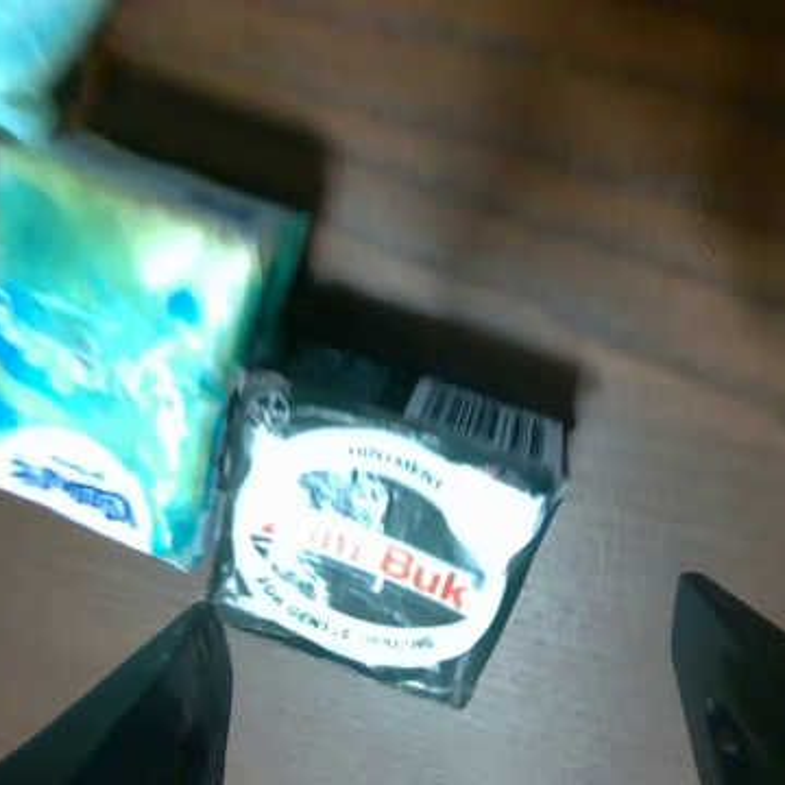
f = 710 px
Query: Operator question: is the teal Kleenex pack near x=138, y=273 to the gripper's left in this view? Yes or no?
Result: yes
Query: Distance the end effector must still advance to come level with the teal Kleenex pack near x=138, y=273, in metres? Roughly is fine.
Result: 0.04 m
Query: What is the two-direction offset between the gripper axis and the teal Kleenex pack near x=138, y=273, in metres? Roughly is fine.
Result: left by 0.05 m, up by 0.04 m
